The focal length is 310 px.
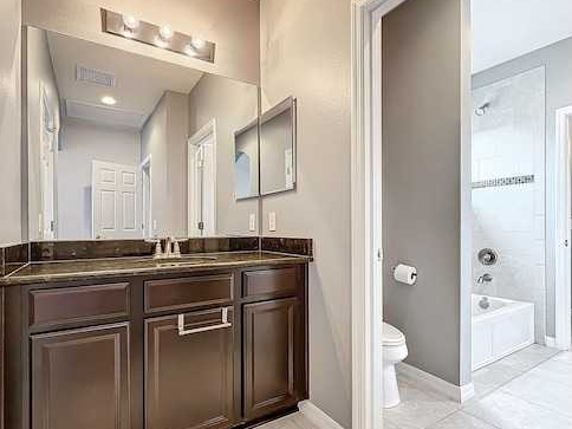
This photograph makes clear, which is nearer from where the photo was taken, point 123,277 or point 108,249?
point 123,277

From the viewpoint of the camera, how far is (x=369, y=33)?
155cm

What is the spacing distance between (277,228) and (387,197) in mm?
998

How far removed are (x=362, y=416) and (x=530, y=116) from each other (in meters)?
3.25

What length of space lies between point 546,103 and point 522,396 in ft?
8.49

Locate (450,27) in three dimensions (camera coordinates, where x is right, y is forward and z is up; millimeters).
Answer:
(1075, 2202, 1224)

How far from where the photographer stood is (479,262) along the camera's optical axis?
3.52 m

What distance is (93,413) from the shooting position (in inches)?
46.3

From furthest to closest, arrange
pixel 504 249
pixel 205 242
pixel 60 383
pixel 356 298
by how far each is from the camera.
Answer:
pixel 504 249 → pixel 205 242 → pixel 356 298 → pixel 60 383

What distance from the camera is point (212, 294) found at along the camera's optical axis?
1494 mm

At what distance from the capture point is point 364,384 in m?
1.46

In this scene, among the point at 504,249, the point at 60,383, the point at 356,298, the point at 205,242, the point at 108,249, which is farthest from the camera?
the point at 504,249

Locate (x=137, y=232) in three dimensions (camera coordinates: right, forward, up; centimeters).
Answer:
(-93, 189, -11)

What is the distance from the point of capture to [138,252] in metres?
1.88

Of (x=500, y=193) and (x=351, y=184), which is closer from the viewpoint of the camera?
(x=351, y=184)

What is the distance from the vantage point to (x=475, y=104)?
3.67 metres

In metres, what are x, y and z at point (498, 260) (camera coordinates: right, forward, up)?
(2.16, 3.34, -0.48)

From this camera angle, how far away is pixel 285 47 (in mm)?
2089

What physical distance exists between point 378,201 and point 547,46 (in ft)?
9.80

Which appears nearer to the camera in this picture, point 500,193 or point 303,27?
point 303,27

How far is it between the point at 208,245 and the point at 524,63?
11.7 ft

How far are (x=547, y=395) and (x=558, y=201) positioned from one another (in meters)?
1.73

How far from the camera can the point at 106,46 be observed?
1797 millimetres
